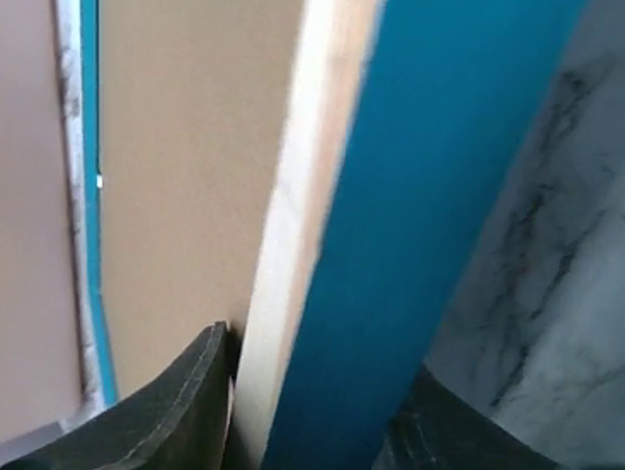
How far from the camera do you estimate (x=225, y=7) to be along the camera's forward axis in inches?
6.21

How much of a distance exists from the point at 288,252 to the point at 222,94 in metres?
0.081

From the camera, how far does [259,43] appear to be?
0.136 meters

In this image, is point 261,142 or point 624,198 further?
point 624,198

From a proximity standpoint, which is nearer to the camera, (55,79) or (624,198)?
(624,198)

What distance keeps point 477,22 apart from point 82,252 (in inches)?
20.89

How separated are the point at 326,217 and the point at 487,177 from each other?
0.020 m

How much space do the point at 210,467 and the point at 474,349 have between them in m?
0.175

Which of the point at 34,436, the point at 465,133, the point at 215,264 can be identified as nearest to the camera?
the point at 465,133

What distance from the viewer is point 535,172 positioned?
0.756ft

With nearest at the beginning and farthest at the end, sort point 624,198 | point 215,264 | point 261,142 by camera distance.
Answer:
point 261,142 → point 215,264 → point 624,198

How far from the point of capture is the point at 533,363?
238mm

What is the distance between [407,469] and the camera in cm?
7.4

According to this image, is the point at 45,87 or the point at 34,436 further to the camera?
the point at 34,436

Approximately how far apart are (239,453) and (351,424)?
0.022 metres

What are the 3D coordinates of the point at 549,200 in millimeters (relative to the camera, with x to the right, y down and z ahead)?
(81, -12, 227)

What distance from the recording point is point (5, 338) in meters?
0.521

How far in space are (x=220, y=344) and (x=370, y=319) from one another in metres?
0.050

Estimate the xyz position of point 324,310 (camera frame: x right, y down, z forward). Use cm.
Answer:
(0.2, 1.0, 8.6)

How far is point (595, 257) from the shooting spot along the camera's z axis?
217 millimetres

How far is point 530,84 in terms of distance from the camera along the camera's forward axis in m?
0.073

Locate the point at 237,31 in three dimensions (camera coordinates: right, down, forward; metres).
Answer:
(-0.016, -0.045, 0.150)

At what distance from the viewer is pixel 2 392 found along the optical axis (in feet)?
1.718
